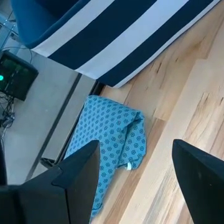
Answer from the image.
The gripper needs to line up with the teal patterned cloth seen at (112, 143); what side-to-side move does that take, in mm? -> Around 26 mm to the left.
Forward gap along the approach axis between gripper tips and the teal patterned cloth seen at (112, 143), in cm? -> Looks like 27.0 cm.
